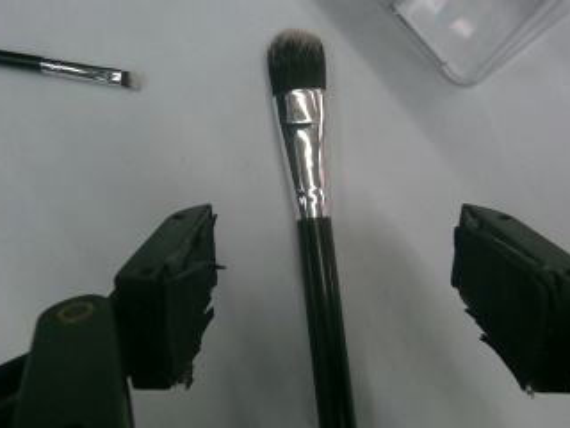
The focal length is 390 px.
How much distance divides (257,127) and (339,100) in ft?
0.105

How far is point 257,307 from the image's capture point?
0.451 feet

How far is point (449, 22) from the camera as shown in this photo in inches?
5.46

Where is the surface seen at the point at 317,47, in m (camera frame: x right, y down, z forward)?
(0.012, -0.061, 0.140)

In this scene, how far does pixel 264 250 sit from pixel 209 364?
4.4 cm

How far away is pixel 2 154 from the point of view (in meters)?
0.148

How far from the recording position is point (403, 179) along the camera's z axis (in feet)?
0.455

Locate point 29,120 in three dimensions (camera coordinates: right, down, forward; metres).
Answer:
(-0.097, -0.035, 0.149)

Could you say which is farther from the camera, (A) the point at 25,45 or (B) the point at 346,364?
(A) the point at 25,45

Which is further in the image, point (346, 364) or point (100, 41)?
point (100, 41)

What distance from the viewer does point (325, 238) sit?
131mm

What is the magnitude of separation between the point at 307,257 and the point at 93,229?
0.079 meters

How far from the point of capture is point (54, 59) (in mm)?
148

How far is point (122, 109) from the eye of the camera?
0.147 m

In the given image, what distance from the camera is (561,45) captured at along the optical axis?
140 mm

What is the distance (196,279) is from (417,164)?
9.2 centimetres

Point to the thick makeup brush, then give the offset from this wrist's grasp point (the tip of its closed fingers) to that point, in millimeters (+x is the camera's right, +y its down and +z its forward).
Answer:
[314, 232], offset (-3, -2, 19)
